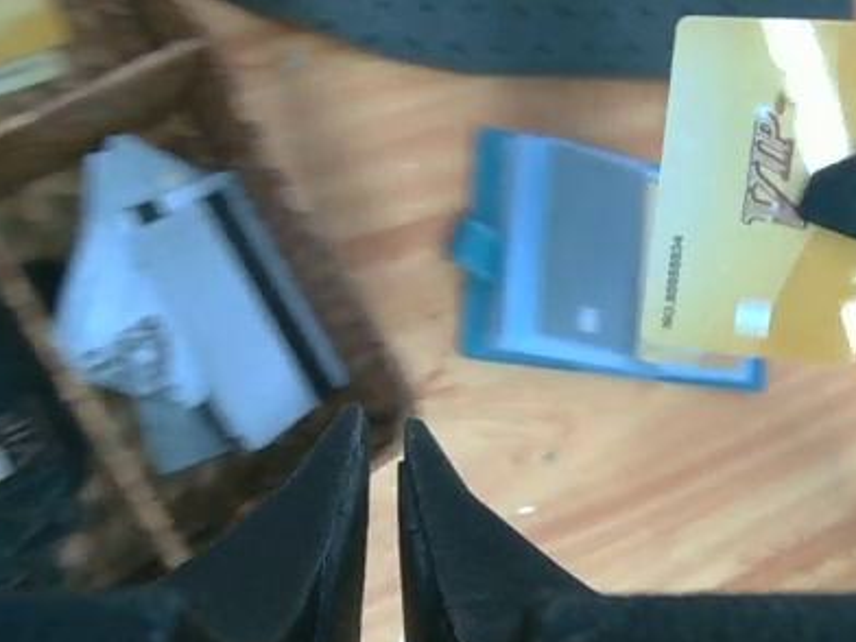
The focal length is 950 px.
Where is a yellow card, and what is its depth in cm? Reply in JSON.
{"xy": [787, 88], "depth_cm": 23.0}
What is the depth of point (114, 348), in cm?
33.1
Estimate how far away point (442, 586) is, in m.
0.083
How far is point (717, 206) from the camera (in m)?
0.240
